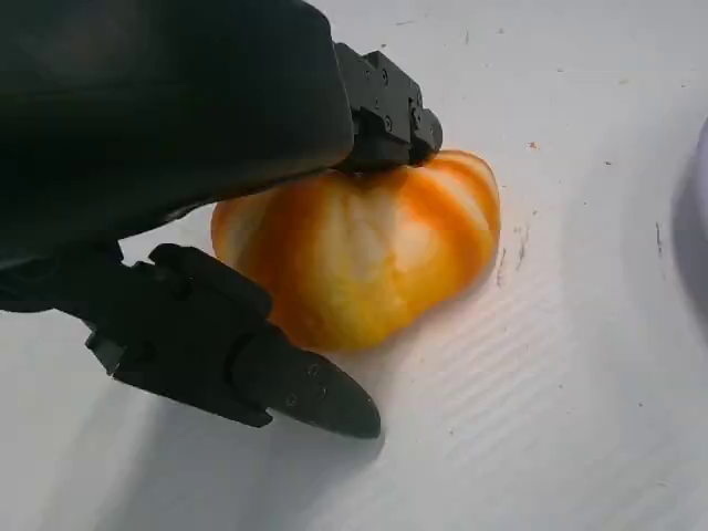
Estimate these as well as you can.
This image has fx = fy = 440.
**If I'm looking through this camera, how far away is the orange-and-white striped bread at x=365, y=249, in centimeters? Just the number.**
13.0

**Checking: how far is point x=68, y=393 from my camera right now, in centimeters? Just the number.**
17.8

**How far is point x=571, y=183 from me, looking through this camera, in centimeters? Just the number.**
16.8

**Depth reading at point x=616, y=228, in centimeters? Just the number.**
15.5

**Give the depth of point x=459, y=252 relative to the camera. (Unit: centimeters) Just the number.**
13.8

**Any idea how far the orange-and-white striped bread at x=365, y=249 is from point x=685, y=292, in centimeters? Just the number.**
10.5

**How far away does point x=527, y=394 sit from the point where this was shot, in centimeters? Just the number.**
13.4

